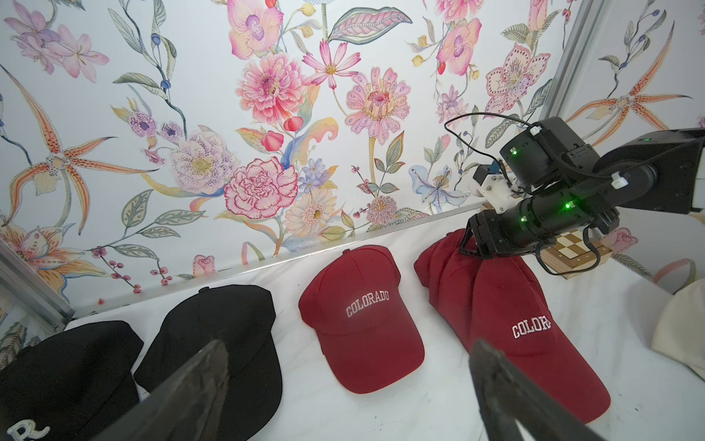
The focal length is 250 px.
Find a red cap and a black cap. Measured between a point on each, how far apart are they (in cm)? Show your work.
Red cap: pixel (351, 305), depth ≈ 39.2 cm
Black cap: pixel (228, 313), depth ≈ 37.7 cm
Difference in the image plane ≈ 18.7 cm
Depth difference = 39.2 - 37.7 = 1.5 cm
Distance = sqrt(difference in the image plane^2 + depth difference^2) = sqrt(18.7^2 + 1.5^2) = 18.8 cm
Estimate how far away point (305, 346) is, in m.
0.416
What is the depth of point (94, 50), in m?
0.349
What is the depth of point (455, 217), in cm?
67.4
